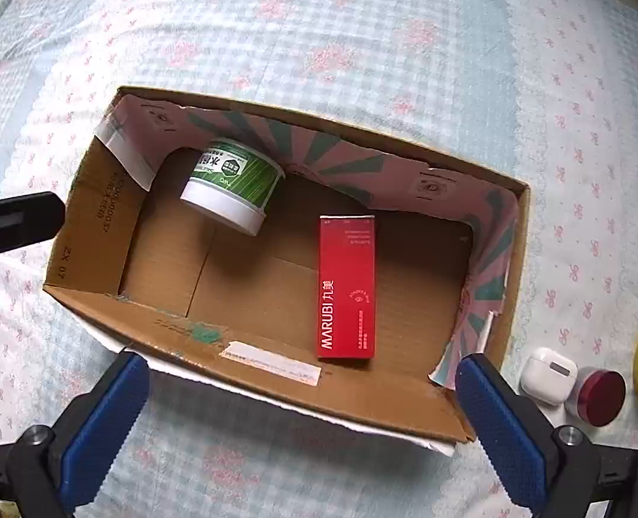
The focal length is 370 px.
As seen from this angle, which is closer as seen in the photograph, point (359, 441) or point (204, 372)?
point (204, 372)

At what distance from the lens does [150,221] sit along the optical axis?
316 mm

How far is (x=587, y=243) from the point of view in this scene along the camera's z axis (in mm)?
286

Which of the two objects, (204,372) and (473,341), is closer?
(204,372)

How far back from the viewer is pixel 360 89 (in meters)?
0.323

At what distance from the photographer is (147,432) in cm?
28.6

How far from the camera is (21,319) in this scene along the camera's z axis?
314mm

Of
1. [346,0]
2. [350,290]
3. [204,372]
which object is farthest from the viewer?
[346,0]

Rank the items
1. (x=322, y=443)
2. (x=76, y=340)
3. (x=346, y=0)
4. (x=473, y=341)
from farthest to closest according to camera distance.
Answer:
(x=346, y=0), (x=76, y=340), (x=322, y=443), (x=473, y=341)

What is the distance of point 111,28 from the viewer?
1.214 ft

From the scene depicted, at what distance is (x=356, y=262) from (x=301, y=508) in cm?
22.4

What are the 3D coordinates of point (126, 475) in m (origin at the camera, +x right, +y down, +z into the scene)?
(-0.187, 0.217, 0.277)

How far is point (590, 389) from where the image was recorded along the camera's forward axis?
238 mm

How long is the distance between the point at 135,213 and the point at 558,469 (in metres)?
0.340

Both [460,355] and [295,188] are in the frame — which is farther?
[295,188]

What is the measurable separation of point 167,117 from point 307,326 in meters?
0.208

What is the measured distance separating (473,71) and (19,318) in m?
0.578

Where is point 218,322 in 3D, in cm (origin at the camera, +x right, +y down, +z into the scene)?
(-8.5, 5.4, 30.0)

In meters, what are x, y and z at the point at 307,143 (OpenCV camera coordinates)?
(-0.008, -0.081, 0.246)

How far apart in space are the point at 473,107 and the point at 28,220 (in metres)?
0.361

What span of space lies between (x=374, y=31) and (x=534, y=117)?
19.2cm

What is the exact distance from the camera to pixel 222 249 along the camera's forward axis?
0.310 meters

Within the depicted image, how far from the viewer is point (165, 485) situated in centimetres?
27.5
